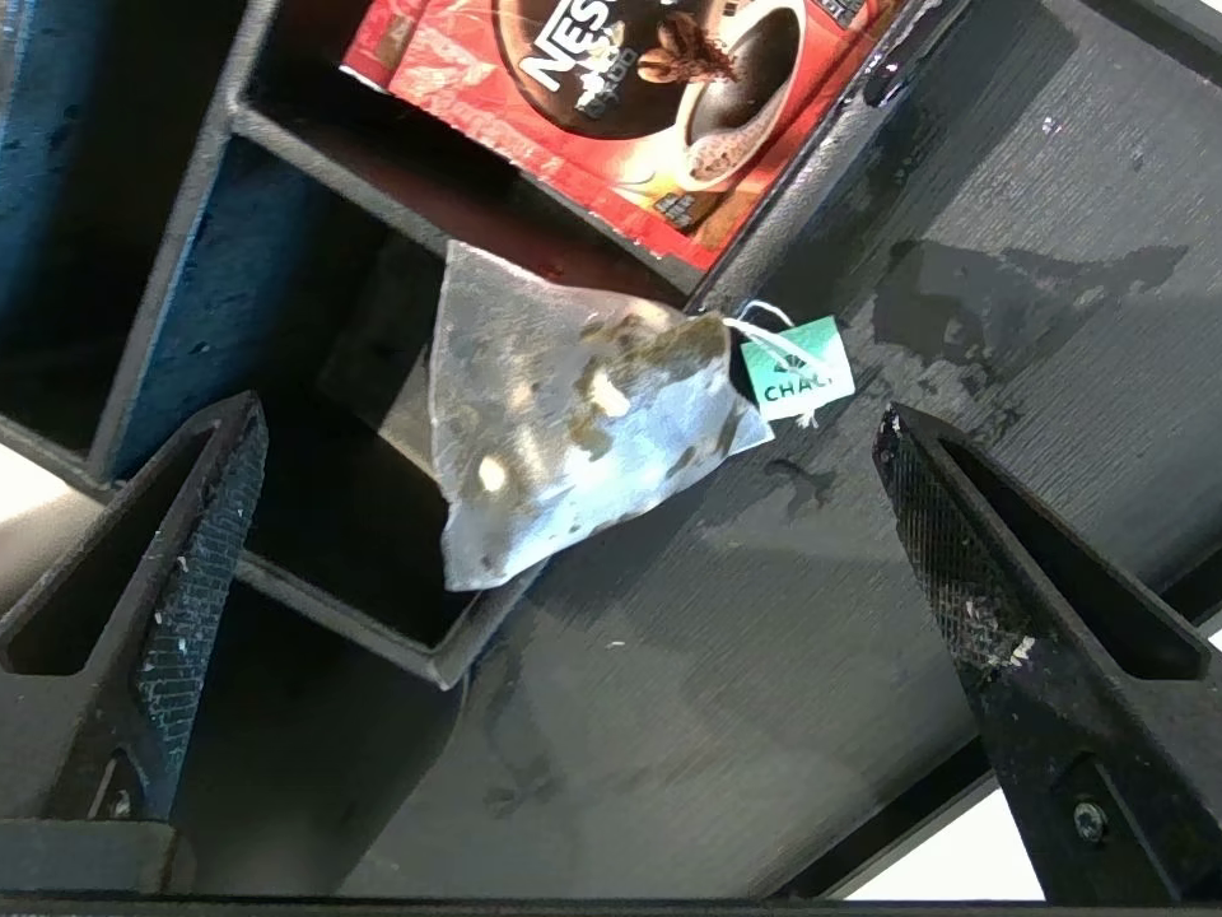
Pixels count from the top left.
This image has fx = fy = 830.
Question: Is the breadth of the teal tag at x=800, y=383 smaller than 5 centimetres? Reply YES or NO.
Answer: YES

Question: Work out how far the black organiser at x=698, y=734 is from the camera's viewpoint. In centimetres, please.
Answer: 23.2 centimetres

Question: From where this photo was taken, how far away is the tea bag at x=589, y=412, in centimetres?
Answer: 10.5 centimetres

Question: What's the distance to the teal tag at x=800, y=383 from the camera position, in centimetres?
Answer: 18.5 centimetres

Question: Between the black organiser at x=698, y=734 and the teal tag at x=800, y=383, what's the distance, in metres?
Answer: 0.105 metres

